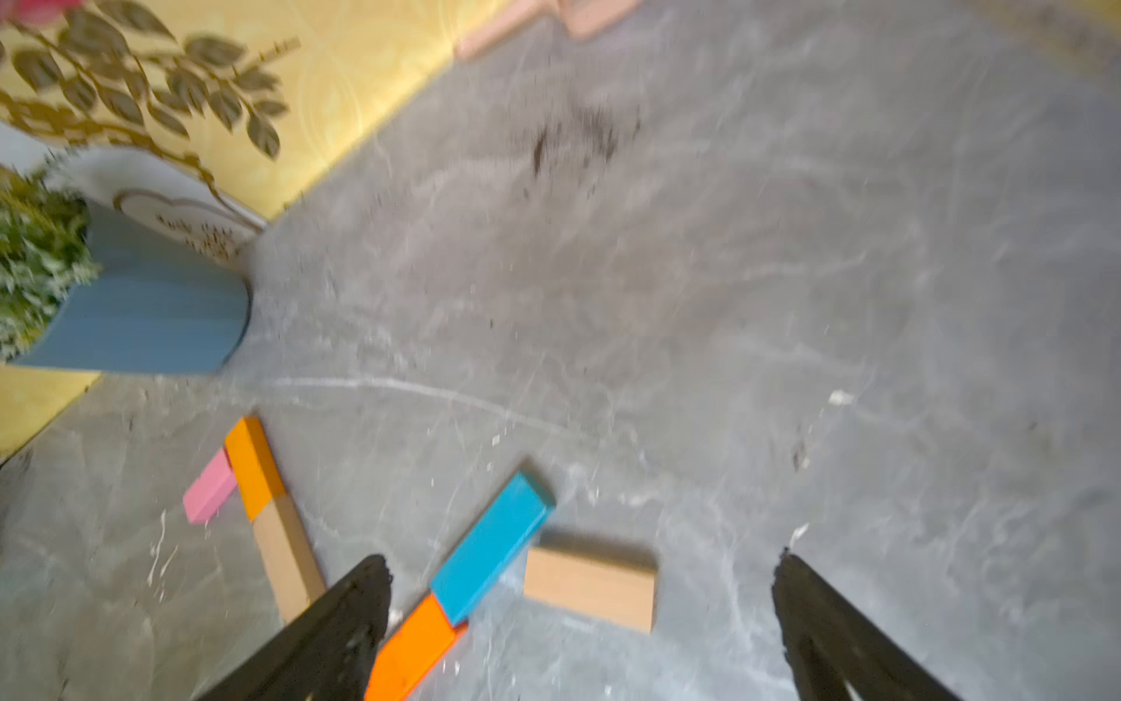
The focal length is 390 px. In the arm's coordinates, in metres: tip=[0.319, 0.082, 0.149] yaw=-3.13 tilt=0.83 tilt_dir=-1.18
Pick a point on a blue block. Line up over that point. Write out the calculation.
Blue block: at (523, 505)
Spot straight below the gripper: (669, 522)
Gap right in the image ≈ -0.086 m
Gap up in the image ≈ 0.007 m
Image right, in the arm's axes = (cos(yaw), sin(yaw)) = (cos(-3.13), sin(-3.13)) = (-1.000, -0.012)
Image up, in the arm's axes = (-sin(yaw), cos(yaw)) = (0.012, -1.000)
Move = gap right * image right + gap up * image up = -0.086 * (-1.000, -0.012) + 0.007 * (0.012, -1.000) = (0.086, -0.006) m
Target = tip + move = (0.319, 0.082) + (0.086, -0.006) = (0.405, 0.076) m
Length of the move = sqrt(0.086^2 + (-0.006)^2) = 0.086 m
Lined up before moving (within 0.02 m)? 0.086 >= 0.02, so no
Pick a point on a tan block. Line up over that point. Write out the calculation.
Tan block: at (278, 531)
Spot straight below the gripper: (669, 522)
Gap right in the image ≈ -0.300 m
Gap up in the image ≈ -0.019 m
Image right, in the arm's axes = (cos(yaw), sin(yaw)) = (cos(-3.13), sin(-3.13)) = (-1.000, -0.012)
Image up, in the arm's axes = (-sin(yaw), cos(yaw)) = (0.012, -1.000)
Move = gap right * image right + gap up * image up = -0.300 * (-1.000, -0.012) + (-0.019) * (0.012, -1.000) = (0.300, 0.023) m
Target = tip + move = (0.319, 0.082) + (0.300, 0.023) = (0.619, 0.105) m
Length of the move = sqrt(0.300^2 + 0.023^2) = 0.301 m
Lined up before moving (within 0.02 m)? 0.301 >= 0.02, so no
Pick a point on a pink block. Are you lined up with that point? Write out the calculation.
Pink block: at (216, 483)
Spot straight below the gripper: (669, 522)
Gap right in the image ≈ -0.395 m
Gap up in the image ≈ 0.015 m
Image right, in the arm's axes = (cos(yaw), sin(yaw)) = (cos(-3.13), sin(-3.13)) = (-1.000, -0.012)
Image up, in the arm's axes = (-sin(yaw), cos(yaw)) = (0.012, -1.000)
Move = gap right * image right + gap up * image up = -0.395 * (-1.000, -0.012) + 0.015 * (0.012, -1.000) = (0.395, -0.010) m
Target = tip + move = (0.319, 0.082) + (0.395, -0.010) = (0.714, 0.072) m
Length of the move = sqrt(0.395^2 + (-0.010)^2) = 0.395 m
Lined up (within 0.02 m)? 0.395 >= 0.02, so no
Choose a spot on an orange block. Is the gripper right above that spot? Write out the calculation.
Orange block: at (247, 446)
Spot straight below the gripper: (669, 522)
Gap right in the image ≈ -0.360 m
Gap up in the image ≈ 0.044 m
Image right, in the arm's axes = (cos(yaw), sin(yaw)) = (cos(-3.13), sin(-3.13)) = (-1.000, -0.012)
Image up, in the arm's axes = (-sin(yaw), cos(yaw)) = (0.012, -1.000)
Move = gap right * image right + gap up * image up = -0.360 * (-1.000, -0.012) + 0.044 * (0.012, -1.000) = (0.361, -0.040) m
Target = tip + move = (0.319, 0.082) + (0.361, -0.040) = (0.680, 0.042) m
Length of the move = sqrt(0.361^2 + (-0.040)^2) = 0.363 m
Lined up (within 0.02 m)? 0.363 >= 0.02, so no
